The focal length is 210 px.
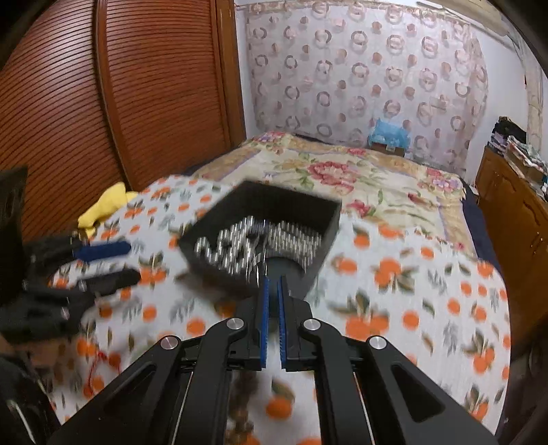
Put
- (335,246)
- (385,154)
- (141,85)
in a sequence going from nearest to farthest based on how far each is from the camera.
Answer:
(335,246) < (141,85) < (385,154)

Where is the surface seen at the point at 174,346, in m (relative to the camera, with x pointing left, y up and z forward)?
(0.036, -0.042, 0.063)

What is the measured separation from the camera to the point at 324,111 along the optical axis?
5.650ft

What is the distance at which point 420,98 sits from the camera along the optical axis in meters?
1.20

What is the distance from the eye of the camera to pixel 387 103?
139.6cm

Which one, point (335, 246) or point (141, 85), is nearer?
point (335, 246)

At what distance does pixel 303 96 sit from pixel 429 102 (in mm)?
1193

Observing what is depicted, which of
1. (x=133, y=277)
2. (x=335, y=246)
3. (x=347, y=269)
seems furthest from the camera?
(x=335, y=246)

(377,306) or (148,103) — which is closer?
(377,306)

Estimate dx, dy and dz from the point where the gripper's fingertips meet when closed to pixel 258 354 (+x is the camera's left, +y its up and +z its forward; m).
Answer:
(0.006, -0.008, -0.063)

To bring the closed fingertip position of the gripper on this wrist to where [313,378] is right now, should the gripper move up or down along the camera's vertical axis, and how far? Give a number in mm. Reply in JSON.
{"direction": "down", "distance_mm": 86}

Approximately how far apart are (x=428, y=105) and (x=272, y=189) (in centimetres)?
191.6

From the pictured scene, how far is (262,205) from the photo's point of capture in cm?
27.4

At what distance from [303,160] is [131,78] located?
3.225 feet

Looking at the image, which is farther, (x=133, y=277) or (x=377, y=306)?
(x=377, y=306)

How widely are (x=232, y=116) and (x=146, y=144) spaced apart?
693 millimetres

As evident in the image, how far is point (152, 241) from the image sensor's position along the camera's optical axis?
0.28 m

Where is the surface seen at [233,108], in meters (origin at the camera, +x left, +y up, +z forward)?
(0.278, 0.860, 1.280)

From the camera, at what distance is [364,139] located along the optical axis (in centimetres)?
172.2

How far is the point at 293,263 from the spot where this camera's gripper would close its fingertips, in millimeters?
97

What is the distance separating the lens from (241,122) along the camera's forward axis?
2.01 meters

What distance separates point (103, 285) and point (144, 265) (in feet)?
0.47

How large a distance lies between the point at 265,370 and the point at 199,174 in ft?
2.98

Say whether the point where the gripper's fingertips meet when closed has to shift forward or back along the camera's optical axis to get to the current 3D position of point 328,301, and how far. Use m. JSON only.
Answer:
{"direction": "forward", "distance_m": 0.066}

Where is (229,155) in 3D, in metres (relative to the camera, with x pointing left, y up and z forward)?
(0.241, 0.421, 1.101)

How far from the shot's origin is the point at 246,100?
6.328 ft

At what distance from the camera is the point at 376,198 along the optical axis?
31.91 inches
